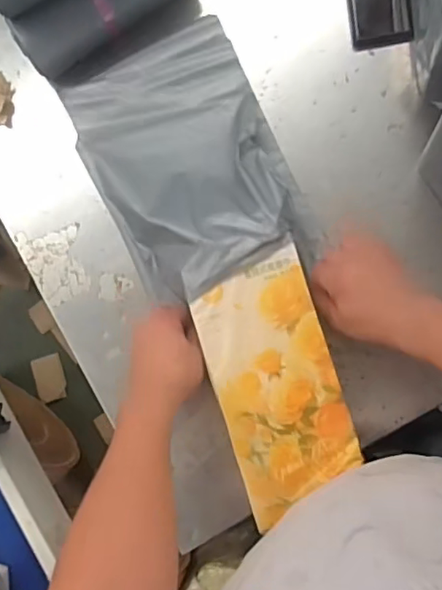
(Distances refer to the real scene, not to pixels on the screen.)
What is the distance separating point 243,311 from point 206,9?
44.0 centimetres

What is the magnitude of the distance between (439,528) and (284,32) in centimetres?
65.3

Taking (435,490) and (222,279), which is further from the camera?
(222,279)

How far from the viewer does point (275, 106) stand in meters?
0.731

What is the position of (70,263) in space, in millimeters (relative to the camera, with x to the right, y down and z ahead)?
(-199, -40, 752)

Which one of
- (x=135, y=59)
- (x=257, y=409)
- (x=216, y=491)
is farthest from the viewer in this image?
(x=135, y=59)

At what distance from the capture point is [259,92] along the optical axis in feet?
2.409

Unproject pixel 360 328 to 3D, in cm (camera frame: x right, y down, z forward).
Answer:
(14.8, 3.6, 58.5)

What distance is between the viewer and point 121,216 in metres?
0.710

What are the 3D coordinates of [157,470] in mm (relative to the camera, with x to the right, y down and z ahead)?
(-58, 162, 511)

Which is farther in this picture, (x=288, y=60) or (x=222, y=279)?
(x=288, y=60)

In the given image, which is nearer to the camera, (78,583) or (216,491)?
(78,583)

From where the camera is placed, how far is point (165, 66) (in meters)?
0.751

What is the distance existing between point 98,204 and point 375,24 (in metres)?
0.429

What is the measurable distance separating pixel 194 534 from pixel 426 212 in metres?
0.493

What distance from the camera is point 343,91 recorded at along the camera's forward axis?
728mm

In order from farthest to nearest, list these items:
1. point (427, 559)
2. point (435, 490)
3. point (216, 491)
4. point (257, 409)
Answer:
1. point (216, 491)
2. point (257, 409)
3. point (435, 490)
4. point (427, 559)

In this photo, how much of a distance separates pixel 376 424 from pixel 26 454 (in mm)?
625

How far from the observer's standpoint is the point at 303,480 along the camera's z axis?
23.02 inches

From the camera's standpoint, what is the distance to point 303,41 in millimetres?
748

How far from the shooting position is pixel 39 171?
0.781 m

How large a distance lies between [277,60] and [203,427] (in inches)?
19.10

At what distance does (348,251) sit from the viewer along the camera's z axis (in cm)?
62.8
